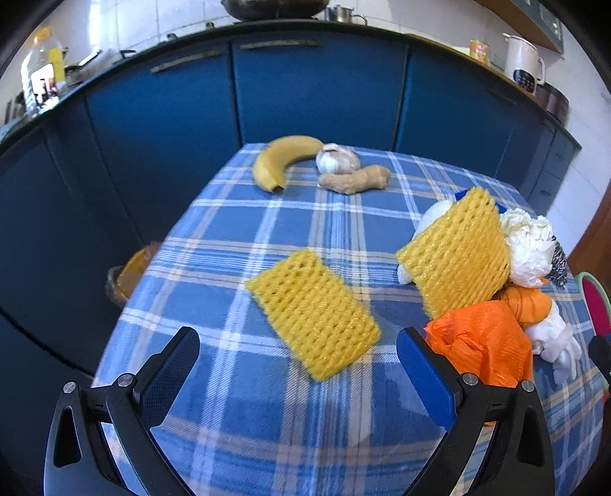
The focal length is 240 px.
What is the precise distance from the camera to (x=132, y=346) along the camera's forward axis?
0.135 metres

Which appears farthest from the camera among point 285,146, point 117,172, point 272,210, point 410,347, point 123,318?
point 117,172

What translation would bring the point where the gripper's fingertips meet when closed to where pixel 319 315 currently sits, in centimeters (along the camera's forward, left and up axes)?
(0.9, -1.2, 0.1)

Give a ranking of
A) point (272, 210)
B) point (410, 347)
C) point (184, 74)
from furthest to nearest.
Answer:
point (184, 74)
point (272, 210)
point (410, 347)

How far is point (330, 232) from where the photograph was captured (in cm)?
21.3

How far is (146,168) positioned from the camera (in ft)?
1.535

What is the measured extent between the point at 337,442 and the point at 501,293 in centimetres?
15.9

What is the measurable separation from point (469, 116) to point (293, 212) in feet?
2.093

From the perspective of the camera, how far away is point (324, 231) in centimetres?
21.5

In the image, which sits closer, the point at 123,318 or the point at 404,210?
the point at 123,318

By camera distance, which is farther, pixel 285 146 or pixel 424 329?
pixel 285 146

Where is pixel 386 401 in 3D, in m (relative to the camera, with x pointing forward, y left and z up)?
(0.116, -0.052, -0.085)

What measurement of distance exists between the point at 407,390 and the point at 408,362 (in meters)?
0.046

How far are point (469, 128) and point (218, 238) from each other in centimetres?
72.1

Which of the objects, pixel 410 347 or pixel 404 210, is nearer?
pixel 410 347

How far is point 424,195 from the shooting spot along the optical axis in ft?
0.856

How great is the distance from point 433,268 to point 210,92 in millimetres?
511

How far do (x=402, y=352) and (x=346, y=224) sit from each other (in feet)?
0.472

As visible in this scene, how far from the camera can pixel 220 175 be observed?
0.297 meters

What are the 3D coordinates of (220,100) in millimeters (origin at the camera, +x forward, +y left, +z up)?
(394, 169, 337)

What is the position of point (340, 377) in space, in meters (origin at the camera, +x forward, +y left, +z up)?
(0.129, -0.024, -0.071)

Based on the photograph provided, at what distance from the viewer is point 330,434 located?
0.105 meters

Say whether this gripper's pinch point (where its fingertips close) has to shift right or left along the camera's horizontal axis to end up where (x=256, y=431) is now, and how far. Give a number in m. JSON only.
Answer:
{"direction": "left", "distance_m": 0.024}

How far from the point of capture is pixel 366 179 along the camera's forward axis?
251 mm

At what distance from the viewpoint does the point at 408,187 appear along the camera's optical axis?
0.889 feet

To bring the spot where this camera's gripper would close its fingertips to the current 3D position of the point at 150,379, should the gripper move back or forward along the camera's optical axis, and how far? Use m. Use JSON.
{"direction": "back", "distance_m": 0.068}

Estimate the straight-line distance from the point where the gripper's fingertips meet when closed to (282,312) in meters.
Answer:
0.016
